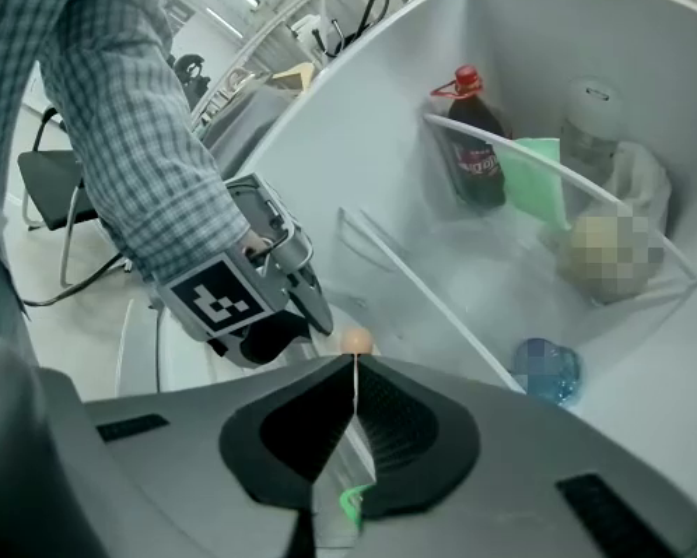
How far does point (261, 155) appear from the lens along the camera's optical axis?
0.701ft

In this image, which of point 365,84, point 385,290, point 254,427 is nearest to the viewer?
point 254,427

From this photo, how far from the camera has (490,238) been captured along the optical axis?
0.415m

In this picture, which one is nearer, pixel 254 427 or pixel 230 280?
pixel 254 427

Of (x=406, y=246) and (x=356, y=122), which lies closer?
(x=356, y=122)

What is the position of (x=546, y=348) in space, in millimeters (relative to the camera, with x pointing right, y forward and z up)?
(250, 207, -96)

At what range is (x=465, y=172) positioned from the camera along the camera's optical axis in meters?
0.331

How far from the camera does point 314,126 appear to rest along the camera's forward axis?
0.709 ft

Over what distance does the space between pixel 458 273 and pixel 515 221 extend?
17.6 cm

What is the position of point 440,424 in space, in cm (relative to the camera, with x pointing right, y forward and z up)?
(2.4, 5.0, -4.0)

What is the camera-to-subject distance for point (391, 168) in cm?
31.2

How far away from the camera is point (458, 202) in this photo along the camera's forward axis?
1.483 ft

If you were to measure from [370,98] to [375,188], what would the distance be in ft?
0.456

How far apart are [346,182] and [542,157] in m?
0.255

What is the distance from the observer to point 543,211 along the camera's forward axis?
228 millimetres

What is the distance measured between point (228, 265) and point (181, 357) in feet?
0.894

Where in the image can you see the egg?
[353,340]

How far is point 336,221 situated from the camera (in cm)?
34.0
